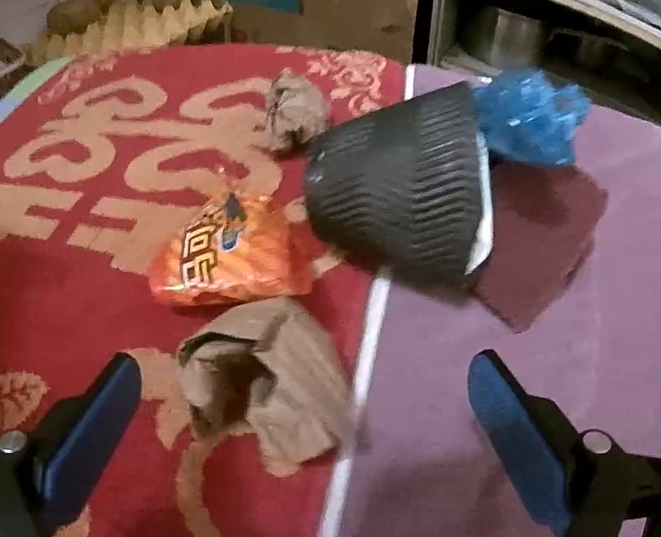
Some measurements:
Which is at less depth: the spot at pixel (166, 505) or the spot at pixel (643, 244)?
the spot at pixel (166, 505)

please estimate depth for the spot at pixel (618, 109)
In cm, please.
64.9 centimeters

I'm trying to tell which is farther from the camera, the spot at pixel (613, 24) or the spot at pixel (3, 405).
the spot at pixel (613, 24)

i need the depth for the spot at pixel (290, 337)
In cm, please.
13.8 centimeters

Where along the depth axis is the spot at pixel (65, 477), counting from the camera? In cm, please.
6.4 centimeters

